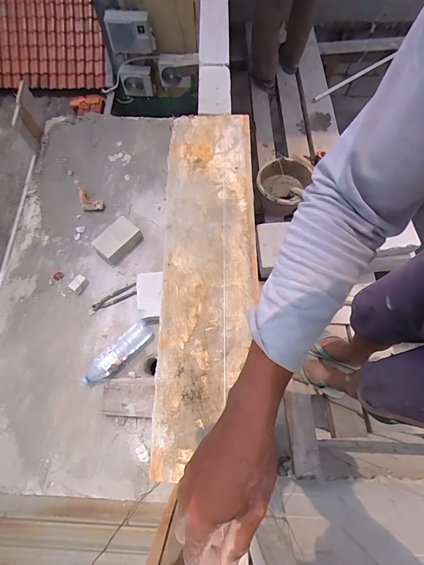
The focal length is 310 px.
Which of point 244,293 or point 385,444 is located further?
point 385,444

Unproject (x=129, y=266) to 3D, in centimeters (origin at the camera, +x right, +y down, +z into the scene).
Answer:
(-38.4, -7.6, 141.6)

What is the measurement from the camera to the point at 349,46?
80.97 inches

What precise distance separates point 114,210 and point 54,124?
2.215 feet

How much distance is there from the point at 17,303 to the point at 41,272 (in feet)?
0.558

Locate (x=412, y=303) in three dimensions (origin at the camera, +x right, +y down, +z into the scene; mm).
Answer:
(388, 42, 592)

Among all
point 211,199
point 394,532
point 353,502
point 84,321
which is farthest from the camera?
point 84,321

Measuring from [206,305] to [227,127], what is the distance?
1.327 ft

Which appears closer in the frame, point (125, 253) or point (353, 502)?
point (353, 502)

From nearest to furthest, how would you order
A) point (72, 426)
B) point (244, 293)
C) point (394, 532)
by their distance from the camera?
point (244, 293) < point (394, 532) < point (72, 426)

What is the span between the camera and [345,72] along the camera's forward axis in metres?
2.062

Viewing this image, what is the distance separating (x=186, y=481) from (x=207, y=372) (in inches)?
9.11

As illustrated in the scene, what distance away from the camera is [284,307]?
0.285m

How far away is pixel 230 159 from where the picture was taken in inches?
24.87

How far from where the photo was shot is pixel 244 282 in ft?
1.766

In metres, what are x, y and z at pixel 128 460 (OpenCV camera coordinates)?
(-0.318, 0.678, 1.164)

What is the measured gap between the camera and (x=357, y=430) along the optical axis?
109.7 cm

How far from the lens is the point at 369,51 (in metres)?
2.033

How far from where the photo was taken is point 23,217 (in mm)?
1489

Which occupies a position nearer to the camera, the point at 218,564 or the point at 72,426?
the point at 218,564

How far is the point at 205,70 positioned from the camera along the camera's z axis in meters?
0.717

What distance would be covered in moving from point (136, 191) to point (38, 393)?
1009 millimetres

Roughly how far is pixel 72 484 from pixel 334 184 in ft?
4.407
